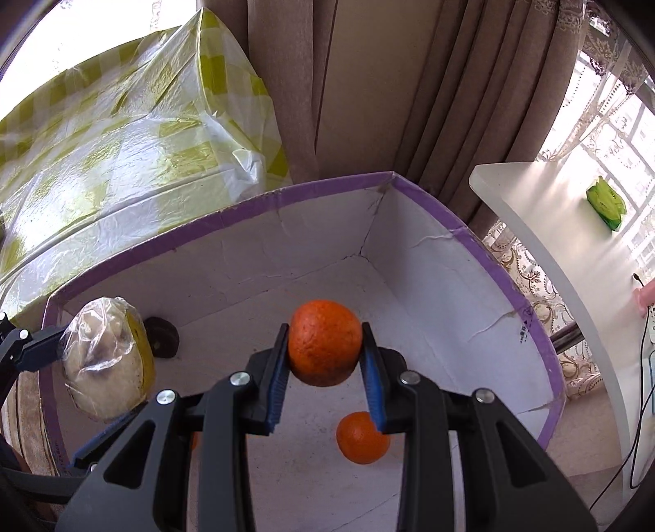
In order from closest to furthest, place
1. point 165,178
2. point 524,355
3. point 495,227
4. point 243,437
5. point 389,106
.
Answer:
1. point 243,437
2. point 524,355
3. point 165,178
4. point 389,106
5. point 495,227

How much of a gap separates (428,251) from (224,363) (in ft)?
0.683

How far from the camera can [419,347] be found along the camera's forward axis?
0.234 metres

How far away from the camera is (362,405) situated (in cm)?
19.8

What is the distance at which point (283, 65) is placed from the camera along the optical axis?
0.272 metres

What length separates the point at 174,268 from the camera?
0.516 feet

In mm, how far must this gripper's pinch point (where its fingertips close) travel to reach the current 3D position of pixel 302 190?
104

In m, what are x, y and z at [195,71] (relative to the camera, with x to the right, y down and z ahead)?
(-0.168, -0.254, 0.214)

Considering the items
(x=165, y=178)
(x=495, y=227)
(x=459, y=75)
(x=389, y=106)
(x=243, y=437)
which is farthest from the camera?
(x=495, y=227)

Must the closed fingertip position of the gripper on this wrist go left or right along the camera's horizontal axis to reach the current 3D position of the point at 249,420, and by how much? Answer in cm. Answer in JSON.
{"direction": "left", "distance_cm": 2.4}

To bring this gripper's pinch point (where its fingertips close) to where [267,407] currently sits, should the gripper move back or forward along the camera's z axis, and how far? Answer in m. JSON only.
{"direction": "back", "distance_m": 0.061}

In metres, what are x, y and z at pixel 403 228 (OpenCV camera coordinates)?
(0.070, -0.038, 0.220)

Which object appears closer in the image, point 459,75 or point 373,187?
point 373,187

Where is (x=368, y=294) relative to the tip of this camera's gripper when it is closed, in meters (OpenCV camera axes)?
(0.043, -0.011, 0.133)

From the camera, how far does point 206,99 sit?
191 mm

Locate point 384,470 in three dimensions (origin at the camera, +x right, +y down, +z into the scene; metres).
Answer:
(0.051, 0.175, 0.163)

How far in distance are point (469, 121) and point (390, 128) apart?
0.241 m

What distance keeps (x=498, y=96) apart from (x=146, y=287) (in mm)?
667

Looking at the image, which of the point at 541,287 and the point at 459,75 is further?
the point at 541,287

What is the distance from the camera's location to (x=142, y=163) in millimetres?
185

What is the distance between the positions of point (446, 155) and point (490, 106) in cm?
19.6

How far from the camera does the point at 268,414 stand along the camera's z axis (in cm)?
6.6

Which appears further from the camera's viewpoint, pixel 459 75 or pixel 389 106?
pixel 389 106

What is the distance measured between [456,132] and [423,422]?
25.94 inches

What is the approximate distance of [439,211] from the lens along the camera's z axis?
183mm

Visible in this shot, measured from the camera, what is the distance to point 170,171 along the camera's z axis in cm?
17.9

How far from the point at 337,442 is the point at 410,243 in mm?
184
